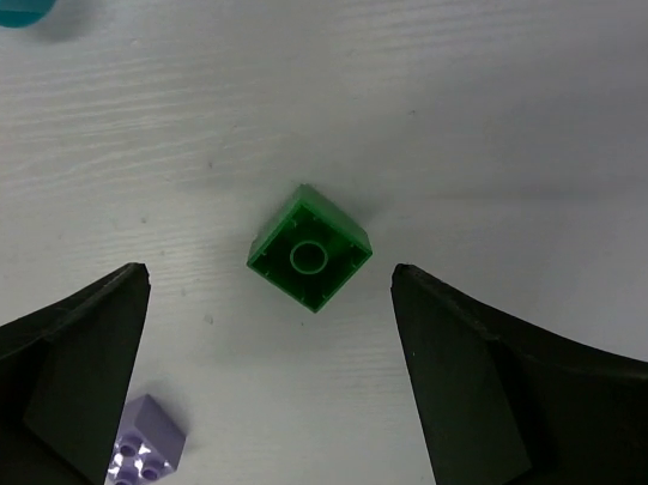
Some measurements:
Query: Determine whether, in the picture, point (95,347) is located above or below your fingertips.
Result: Below.
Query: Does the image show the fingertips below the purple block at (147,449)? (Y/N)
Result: N.
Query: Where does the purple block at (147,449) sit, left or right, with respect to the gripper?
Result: Left.
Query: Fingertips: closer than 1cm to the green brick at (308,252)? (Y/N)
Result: N.
